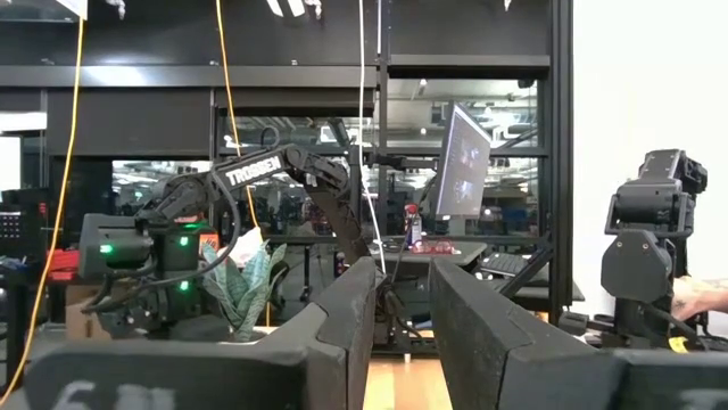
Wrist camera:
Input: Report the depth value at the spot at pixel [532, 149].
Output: about 3331 millimetres
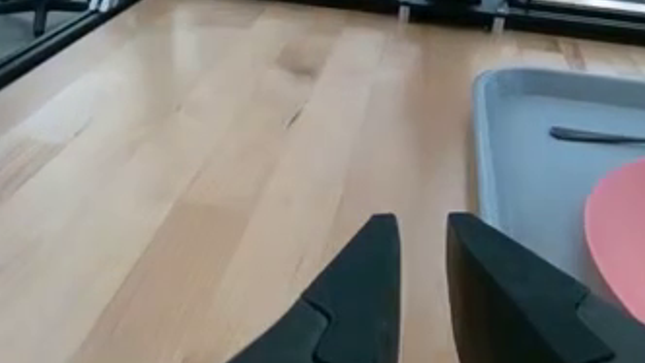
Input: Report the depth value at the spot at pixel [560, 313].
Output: about 70 millimetres
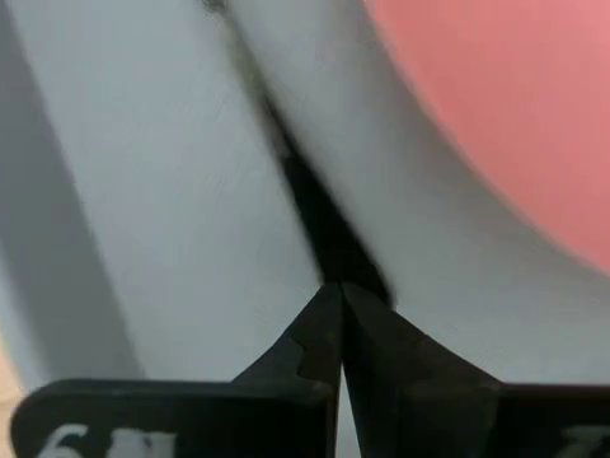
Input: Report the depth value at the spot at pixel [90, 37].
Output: about 110 millimetres
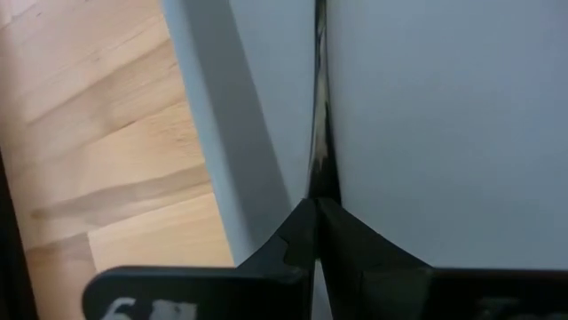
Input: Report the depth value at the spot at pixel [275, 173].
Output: about 125 millimetres
